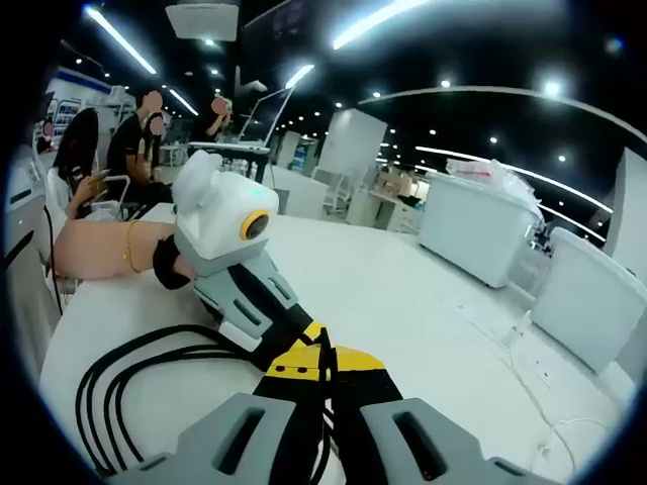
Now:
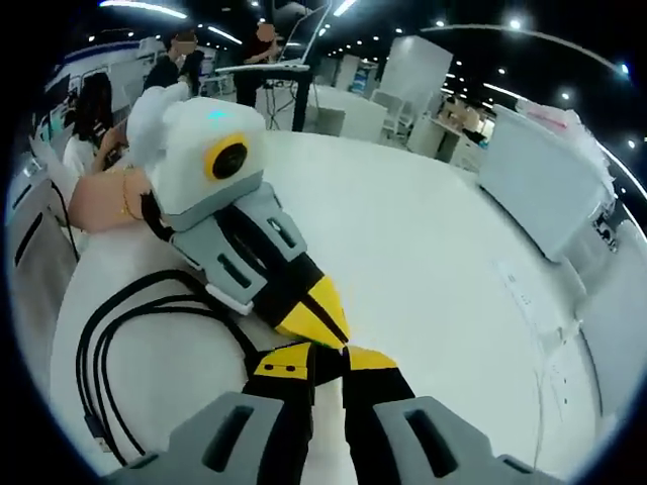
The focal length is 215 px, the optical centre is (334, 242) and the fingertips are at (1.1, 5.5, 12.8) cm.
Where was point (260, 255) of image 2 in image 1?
[263, 303]
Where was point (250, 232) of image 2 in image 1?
[254, 286]
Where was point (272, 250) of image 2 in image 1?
[273, 300]
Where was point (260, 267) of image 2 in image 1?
[266, 312]
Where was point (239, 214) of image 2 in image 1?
[246, 271]
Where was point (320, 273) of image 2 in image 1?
[310, 318]
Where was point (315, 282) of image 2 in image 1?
[308, 325]
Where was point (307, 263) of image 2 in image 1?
[300, 311]
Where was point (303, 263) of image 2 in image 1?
[297, 311]
